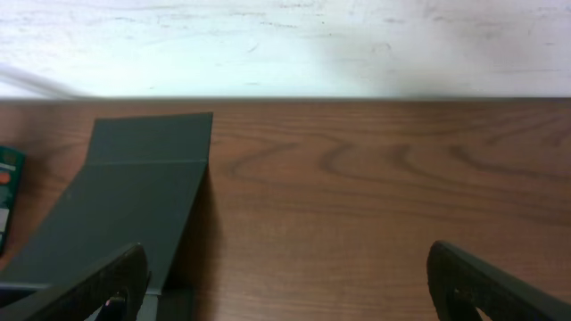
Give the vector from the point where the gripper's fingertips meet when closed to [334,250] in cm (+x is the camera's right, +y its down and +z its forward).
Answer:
(6.3, 7.6, 25.8)

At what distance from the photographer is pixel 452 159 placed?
36.7cm

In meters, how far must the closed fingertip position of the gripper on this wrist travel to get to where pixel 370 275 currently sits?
0.283

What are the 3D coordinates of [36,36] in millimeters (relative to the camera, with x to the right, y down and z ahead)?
(-324, -162, 377)

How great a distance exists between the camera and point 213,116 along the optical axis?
0.438 meters

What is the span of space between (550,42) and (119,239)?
52.5cm

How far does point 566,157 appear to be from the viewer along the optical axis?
34.8 cm

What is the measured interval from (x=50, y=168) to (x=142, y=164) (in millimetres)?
160

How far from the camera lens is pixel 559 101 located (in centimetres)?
37.1

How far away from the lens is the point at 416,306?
12.65 inches

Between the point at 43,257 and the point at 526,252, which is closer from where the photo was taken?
the point at 526,252

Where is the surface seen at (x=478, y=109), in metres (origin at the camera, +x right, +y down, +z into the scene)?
(0.261, -0.066, 0.383)

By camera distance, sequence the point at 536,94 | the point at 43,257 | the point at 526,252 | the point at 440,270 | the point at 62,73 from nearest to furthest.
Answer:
the point at 440,270
the point at 526,252
the point at 43,257
the point at 536,94
the point at 62,73

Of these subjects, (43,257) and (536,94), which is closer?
(43,257)

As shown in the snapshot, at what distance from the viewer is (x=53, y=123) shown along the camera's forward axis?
0.479 m

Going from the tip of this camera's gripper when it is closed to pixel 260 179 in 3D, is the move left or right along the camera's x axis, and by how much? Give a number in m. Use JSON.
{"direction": "left", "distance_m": 0.031}

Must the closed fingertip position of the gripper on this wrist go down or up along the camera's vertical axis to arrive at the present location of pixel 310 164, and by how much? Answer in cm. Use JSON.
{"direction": "up", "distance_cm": 2.7}

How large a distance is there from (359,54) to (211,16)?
175 millimetres

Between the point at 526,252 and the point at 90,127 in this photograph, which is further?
the point at 90,127

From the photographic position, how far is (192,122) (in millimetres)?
440

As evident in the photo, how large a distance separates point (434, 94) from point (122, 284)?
425mm

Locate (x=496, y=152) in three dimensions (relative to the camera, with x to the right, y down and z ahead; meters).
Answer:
(0.270, -0.009, 0.362)

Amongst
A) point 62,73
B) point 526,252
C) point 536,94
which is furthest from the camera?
point 62,73

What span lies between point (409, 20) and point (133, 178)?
0.404m

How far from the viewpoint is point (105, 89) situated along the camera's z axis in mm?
481

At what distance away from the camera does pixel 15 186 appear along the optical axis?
0.444m

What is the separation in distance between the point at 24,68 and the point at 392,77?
55.2 centimetres
